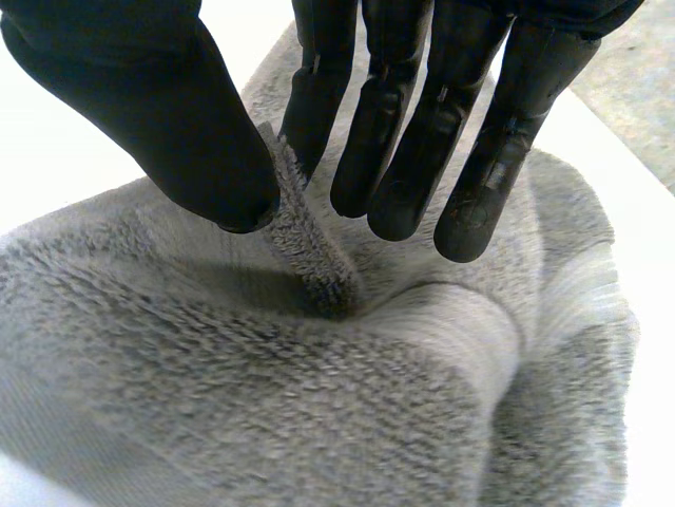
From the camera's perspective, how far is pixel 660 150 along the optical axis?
641 mm

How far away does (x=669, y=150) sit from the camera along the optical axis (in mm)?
632

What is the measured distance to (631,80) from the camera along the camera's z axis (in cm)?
67.0

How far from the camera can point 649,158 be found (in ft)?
2.14

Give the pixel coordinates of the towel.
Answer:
[263,391]

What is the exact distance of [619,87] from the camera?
684 millimetres

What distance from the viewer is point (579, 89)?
2.404 feet
